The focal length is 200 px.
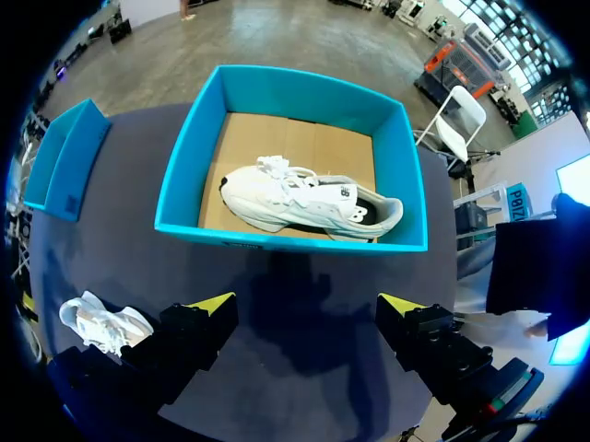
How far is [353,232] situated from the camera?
11.25 inches

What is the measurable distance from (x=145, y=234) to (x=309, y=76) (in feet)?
1.410

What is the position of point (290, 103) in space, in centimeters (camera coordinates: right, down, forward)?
(-3.5, -25.4, 34.3)

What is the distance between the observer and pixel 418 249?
251mm

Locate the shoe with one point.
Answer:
[97,323]

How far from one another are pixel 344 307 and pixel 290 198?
9.21 inches

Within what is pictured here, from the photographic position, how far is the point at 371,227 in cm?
28.1

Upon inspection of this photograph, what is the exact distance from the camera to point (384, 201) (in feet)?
0.960

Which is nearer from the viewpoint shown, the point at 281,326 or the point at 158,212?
the point at 158,212

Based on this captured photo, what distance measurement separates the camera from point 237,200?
0.919 ft

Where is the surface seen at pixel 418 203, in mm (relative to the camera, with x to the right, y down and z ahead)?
(179, -38, 278)

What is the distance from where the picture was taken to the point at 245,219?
0.307m

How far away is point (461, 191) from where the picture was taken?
5.453 ft

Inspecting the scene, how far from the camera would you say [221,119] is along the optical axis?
336 mm

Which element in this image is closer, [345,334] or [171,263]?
[171,263]

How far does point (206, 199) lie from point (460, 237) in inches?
62.75

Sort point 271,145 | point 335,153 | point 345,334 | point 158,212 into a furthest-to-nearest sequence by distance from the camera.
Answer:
point 335,153 → point 271,145 → point 345,334 → point 158,212

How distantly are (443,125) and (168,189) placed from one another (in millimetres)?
1805
